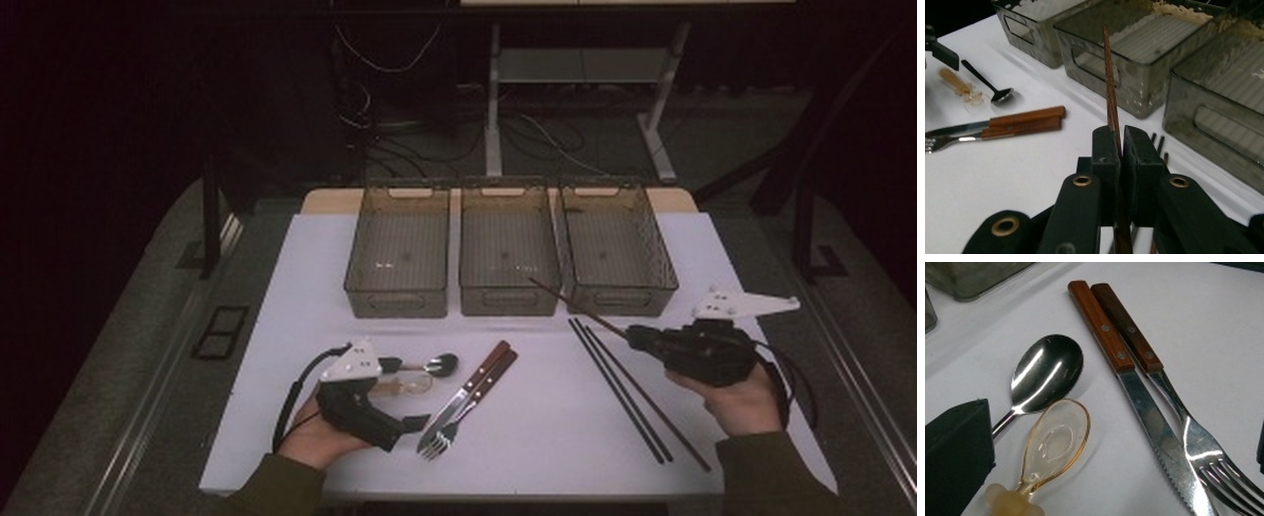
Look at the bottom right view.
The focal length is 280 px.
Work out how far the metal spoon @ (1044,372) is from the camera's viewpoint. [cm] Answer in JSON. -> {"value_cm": 15.8}
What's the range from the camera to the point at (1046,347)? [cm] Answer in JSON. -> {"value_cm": 16.3}
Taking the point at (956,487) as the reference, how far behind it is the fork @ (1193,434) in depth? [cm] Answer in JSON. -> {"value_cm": 8.8}
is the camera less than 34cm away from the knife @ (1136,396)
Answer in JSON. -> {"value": true}
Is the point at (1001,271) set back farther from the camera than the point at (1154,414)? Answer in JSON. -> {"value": true}
